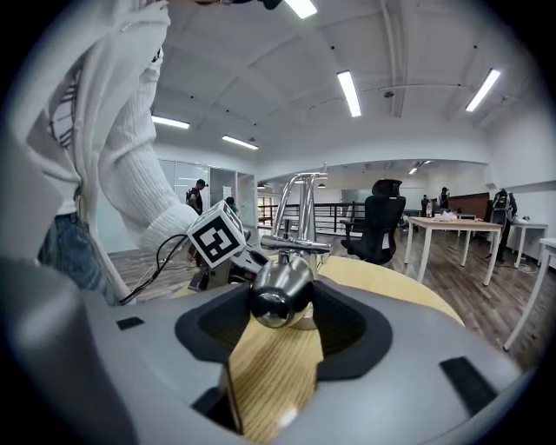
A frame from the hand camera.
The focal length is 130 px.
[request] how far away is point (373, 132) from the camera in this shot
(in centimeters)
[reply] Maybe 286.1cm.
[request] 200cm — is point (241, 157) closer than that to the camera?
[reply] nope
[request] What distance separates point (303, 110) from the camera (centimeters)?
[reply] Roughly 323.1cm from the viewpoint.
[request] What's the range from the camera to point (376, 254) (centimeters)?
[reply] Somewhere near 110.6cm.
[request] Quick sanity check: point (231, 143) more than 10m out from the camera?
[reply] nope
